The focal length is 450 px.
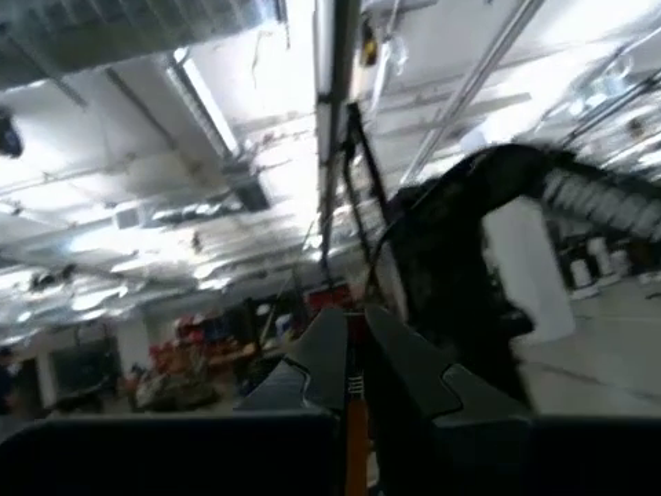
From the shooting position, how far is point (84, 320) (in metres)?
5.171

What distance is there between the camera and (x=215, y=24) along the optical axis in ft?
7.069

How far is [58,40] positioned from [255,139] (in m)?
2.113

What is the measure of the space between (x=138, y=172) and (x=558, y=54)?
4.050 m

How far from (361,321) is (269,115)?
151.10 inches

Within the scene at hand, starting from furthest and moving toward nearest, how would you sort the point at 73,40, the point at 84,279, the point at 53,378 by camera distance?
the point at 84,279 → the point at 53,378 → the point at 73,40

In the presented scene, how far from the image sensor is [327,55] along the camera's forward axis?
2112 mm

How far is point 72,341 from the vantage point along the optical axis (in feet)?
16.565

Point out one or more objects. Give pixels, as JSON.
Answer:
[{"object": "orange pencil", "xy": [354, 422]}]

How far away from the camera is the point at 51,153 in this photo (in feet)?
11.928

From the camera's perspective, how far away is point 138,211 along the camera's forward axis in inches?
191.31

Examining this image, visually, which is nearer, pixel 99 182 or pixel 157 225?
pixel 99 182

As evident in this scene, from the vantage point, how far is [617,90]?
4.543 meters

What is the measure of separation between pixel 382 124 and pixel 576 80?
6.618 ft

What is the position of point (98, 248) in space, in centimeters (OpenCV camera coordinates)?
(-266.6, 0.9, 505.7)

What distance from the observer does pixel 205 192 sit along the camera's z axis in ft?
16.238

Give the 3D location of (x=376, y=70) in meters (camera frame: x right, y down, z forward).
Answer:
(0.388, -1.498, 3.791)

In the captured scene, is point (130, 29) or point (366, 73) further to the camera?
point (366, 73)
